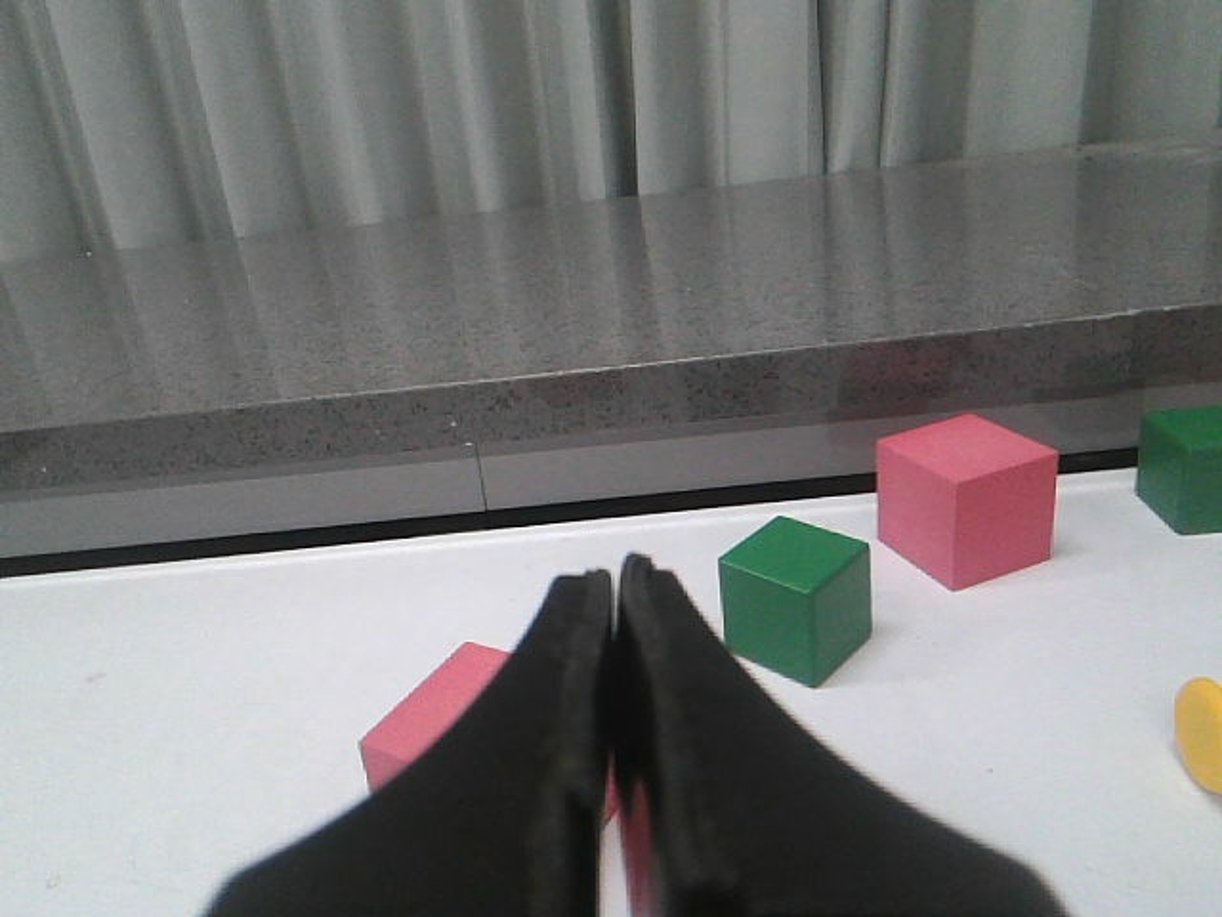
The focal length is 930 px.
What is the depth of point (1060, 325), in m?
0.515
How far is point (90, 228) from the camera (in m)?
1.174
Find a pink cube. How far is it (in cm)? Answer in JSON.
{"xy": [965, 486], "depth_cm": 44.0}
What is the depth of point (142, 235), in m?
1.147
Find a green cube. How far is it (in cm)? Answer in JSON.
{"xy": [795, 577], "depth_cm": 39.7}
